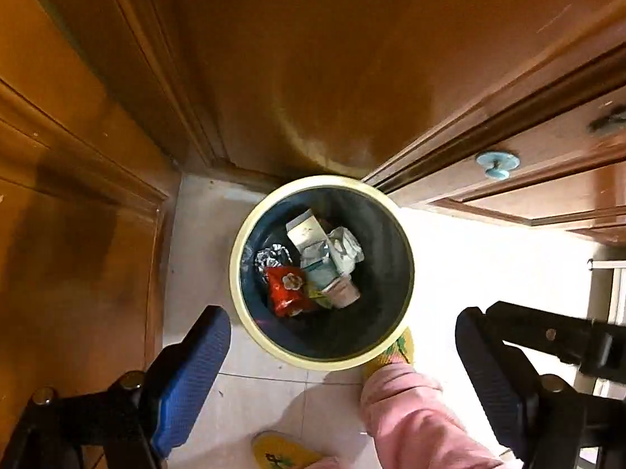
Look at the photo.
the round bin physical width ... 0.234m
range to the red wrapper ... 0.545m
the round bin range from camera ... 0.375m
